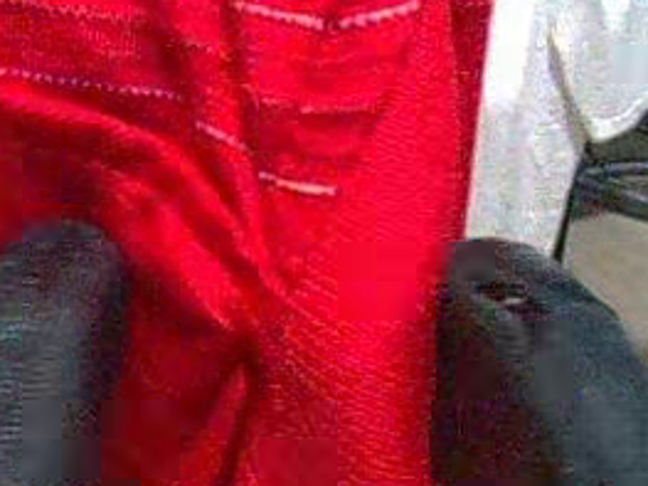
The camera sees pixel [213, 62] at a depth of 9 cm.
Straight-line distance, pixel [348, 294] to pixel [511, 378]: 2 cm.
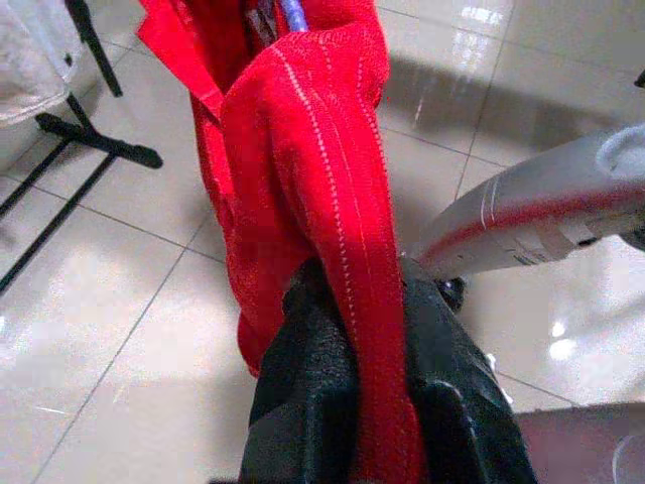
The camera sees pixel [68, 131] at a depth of 103 cm.
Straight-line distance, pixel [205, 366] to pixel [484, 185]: 64 cm.
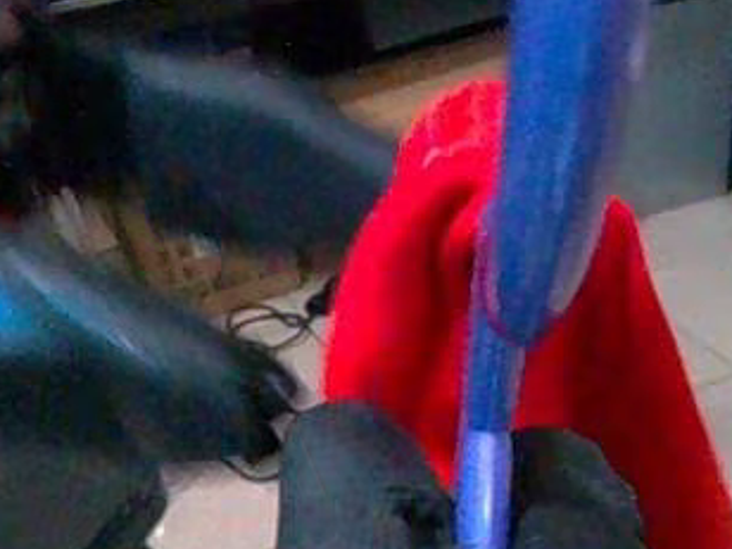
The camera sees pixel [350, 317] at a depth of 11 cm.
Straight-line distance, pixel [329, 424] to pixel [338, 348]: 3 cm.
